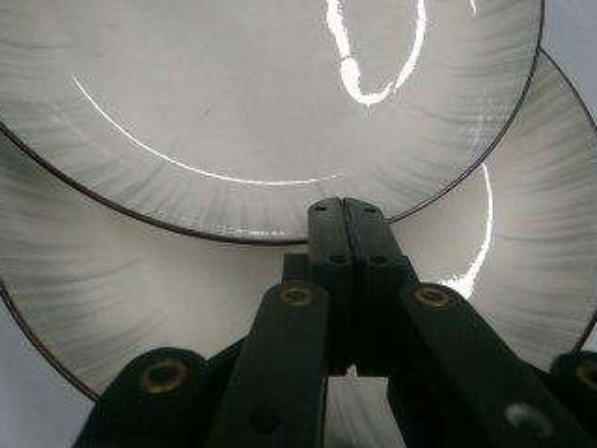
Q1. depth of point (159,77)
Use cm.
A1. 14.6 centimeters

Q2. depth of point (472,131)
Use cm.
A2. 14.2 centimeters

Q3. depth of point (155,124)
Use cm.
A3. 13.7 centimeters

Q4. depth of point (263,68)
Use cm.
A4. 15.6 centimeters

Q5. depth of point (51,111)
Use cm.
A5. 11.6 centimeters

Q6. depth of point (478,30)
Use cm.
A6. 15.0 centimeters

